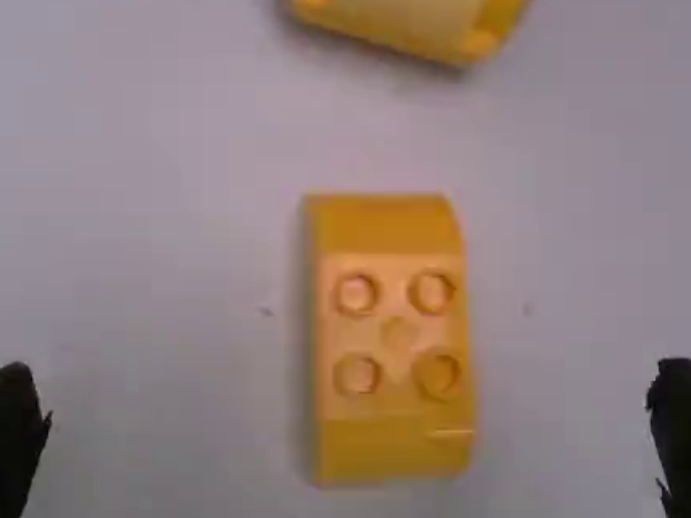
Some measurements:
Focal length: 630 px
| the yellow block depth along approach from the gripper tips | 3.0 centimetres |
